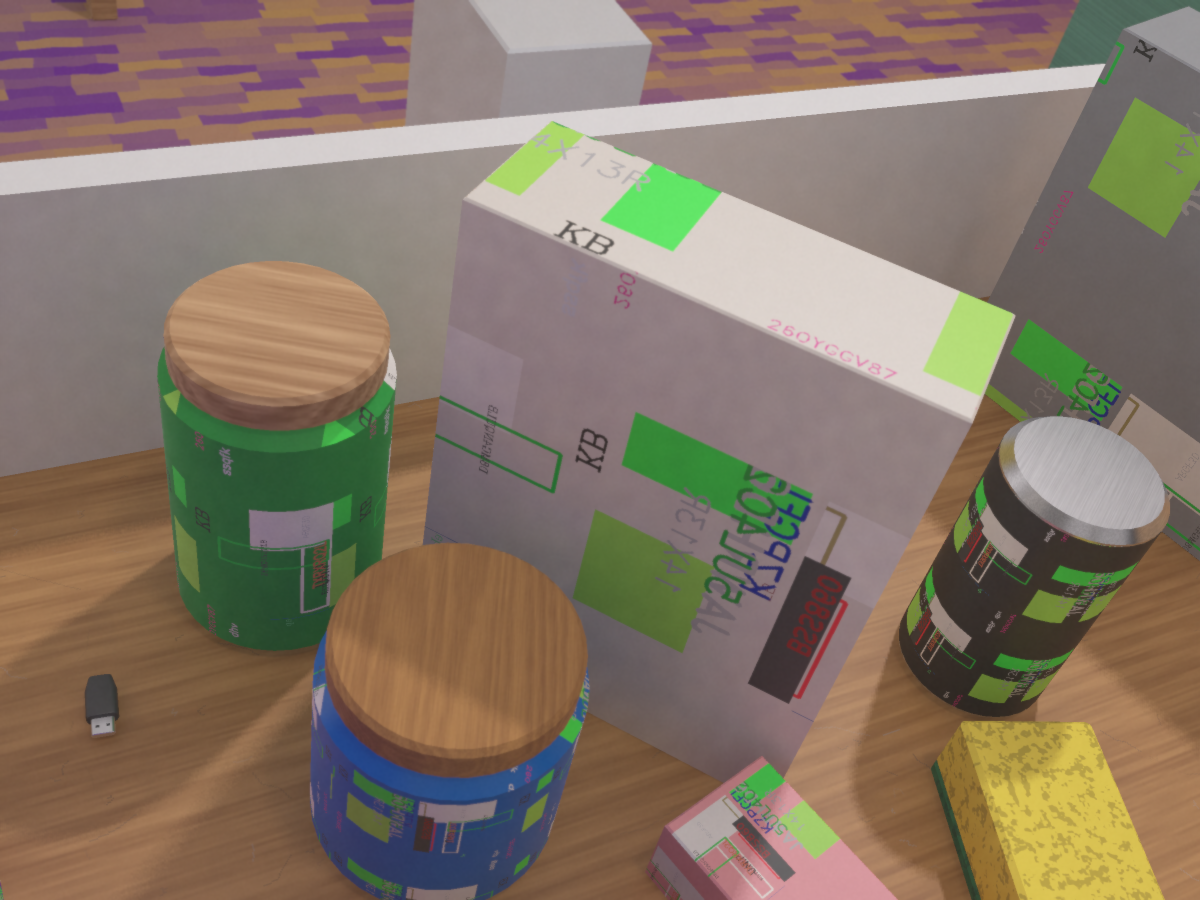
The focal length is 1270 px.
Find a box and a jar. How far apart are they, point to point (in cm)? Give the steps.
Box: at (694, 433), depth ~ 39.2 cm
Jar: at (444, 722), depth ~ 37.7 cm
Difference in the image plane ~ 11.4 cm
Depth difference = 39.2 - 37.7 = 1.5 cm
Distance = sqrt(difference in the image plane**2 + depth difference**2) = sqrt(11.4**2 + 1.5**2) = 11.5 cm
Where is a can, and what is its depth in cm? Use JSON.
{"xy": [1031, 564], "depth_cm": 47.2}
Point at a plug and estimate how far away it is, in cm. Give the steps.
Position in the image: (101, 705)
Edge pixels: (102, 674), (102, 736)
Span in pixels = 736 - 674 = 62 px
Actual span ~ 2.4 cm
Distance from the camera = focal length * actual span / span in pixels = 1270 * 2.4 / 62 = 49.2 cm
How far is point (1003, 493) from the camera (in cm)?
47.3
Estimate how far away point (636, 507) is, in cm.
42.3
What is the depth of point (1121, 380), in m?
0.627
